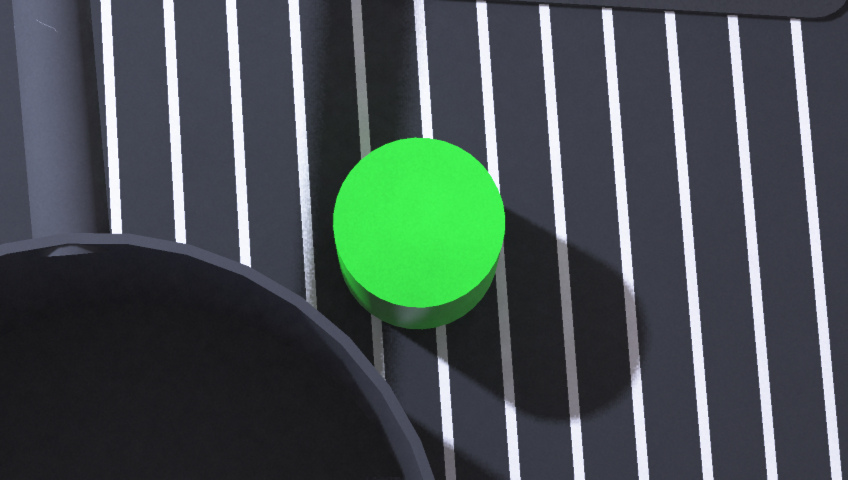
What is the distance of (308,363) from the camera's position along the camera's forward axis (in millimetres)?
813

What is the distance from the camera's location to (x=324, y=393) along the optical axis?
81.1 centimetres

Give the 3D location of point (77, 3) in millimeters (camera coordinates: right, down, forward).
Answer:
(-97, -66, 708)

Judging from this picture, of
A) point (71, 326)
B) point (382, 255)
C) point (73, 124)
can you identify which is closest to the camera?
point (73, 124)

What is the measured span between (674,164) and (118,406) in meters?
0.20

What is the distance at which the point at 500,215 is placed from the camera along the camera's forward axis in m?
0.77

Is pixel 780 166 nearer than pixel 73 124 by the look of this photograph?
No

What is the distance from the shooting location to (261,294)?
28.46 inches

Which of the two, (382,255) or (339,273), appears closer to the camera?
(382,255)

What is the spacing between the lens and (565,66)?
832 millimetres

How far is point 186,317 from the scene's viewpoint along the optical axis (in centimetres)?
81.5

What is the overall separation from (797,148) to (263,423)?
0.20 m

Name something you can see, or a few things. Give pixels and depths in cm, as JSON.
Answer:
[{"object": "cylinder", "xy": [418, 232], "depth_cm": 76.5}]

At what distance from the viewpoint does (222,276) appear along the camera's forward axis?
72.2cm

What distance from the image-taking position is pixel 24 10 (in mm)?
706

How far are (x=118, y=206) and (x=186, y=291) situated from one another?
0.197ft

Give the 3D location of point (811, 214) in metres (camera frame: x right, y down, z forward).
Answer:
(0.126, -0.008, 0.825)

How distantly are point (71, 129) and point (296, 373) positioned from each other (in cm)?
14.1
